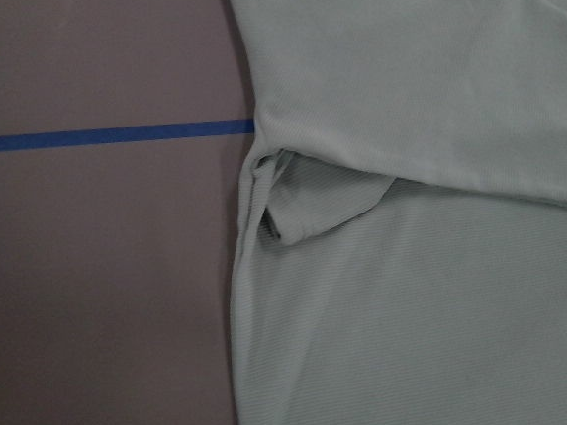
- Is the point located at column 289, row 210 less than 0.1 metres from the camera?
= no
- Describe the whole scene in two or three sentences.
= A pale grey-green piece of ribbed fabric, which looks like a garment, lies on a dull brownish surface and fills the right side of the view. One part of it is layered over another, with a small flap poking out from beneath the upper layer. A strip of blue tape runs across the surface on the left and meets the fabric's edge.
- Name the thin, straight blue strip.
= A strip of tape
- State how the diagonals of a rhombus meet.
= The diagonals of a rhombus cross at right angles and bisect each other.
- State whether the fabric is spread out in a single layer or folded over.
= The fabric is folded over, with one layer lying on top of another.
